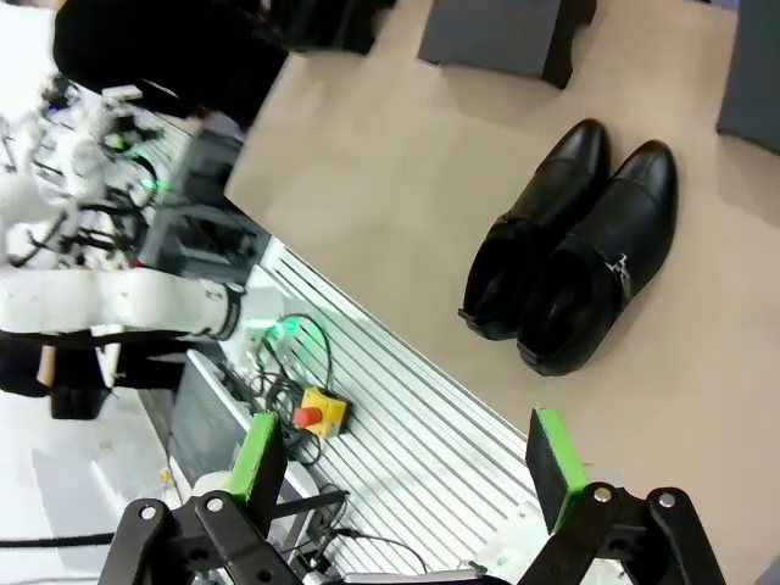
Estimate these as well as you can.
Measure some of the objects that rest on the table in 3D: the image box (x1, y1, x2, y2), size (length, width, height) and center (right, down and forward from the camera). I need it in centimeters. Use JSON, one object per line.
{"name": "black leather shoe", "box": [518, 140, 678, 375], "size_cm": [25.7, 7.7, 9.9], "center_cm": [21.7, -3.7, 38.6]}

